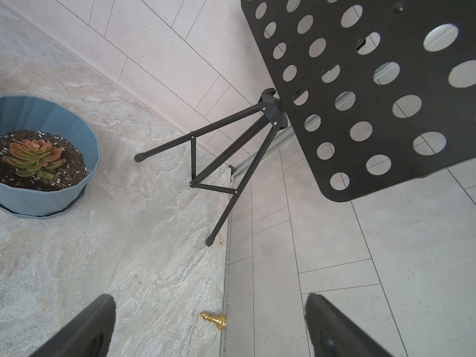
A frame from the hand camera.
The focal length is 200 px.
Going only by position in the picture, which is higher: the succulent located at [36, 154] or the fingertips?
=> The succulent located at [36, 154] is higher in the picture.
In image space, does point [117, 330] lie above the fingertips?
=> No.
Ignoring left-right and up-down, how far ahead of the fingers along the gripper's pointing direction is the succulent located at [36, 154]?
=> The succulent located at [36, 154]: 20.9 centimeters.
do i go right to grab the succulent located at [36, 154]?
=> No.
